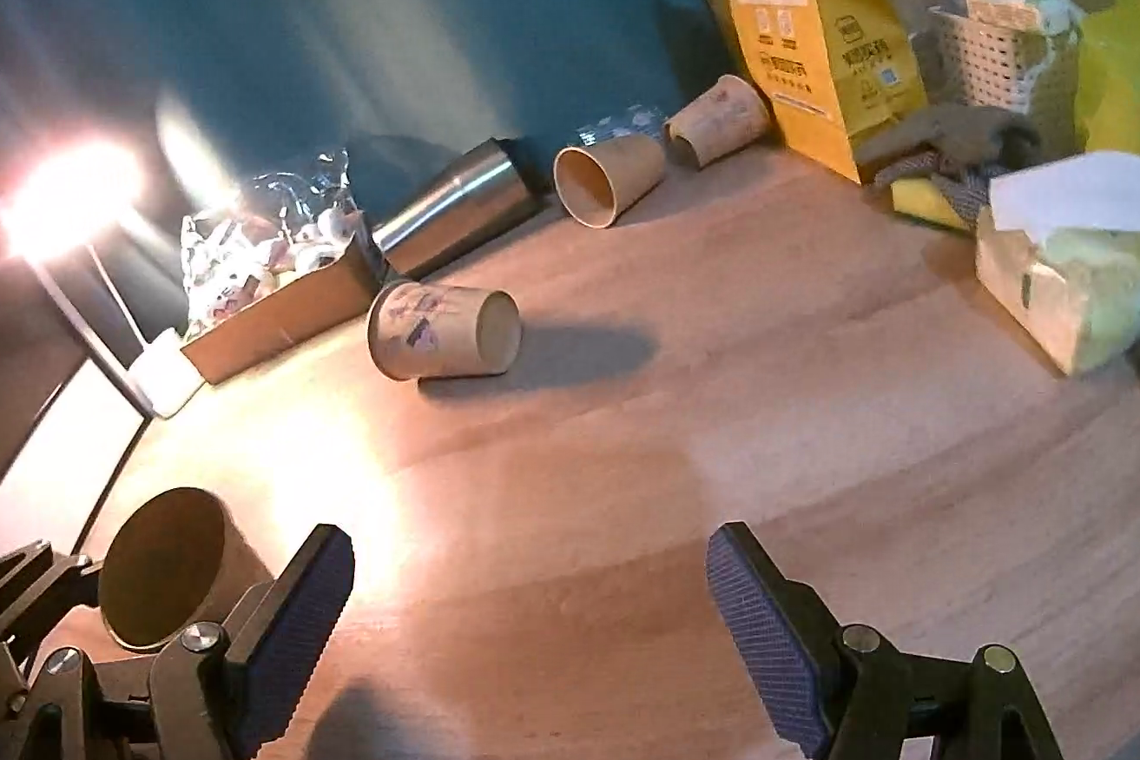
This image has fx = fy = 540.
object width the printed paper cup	6 cm
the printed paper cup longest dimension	10 cm
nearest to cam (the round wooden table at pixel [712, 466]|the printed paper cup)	the round wooden table
